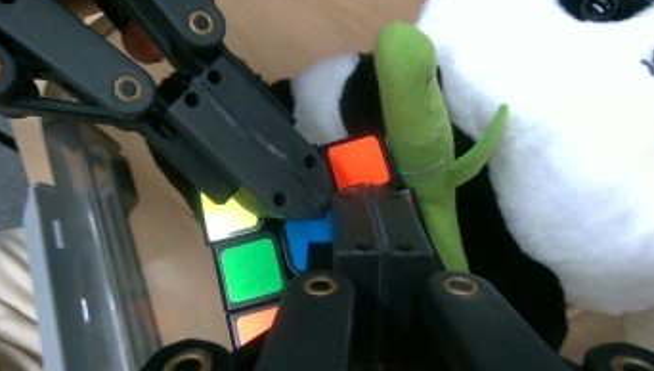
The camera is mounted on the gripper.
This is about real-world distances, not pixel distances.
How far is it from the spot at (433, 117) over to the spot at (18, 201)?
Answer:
approximately 1199 mm
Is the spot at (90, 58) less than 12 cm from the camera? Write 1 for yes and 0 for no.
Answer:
1
